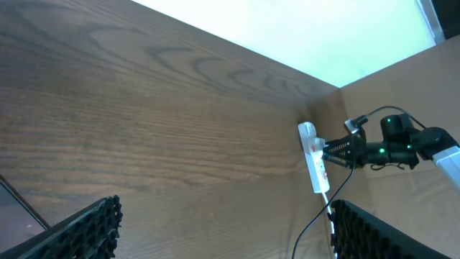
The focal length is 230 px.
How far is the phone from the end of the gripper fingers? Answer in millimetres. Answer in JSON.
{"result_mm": 277}
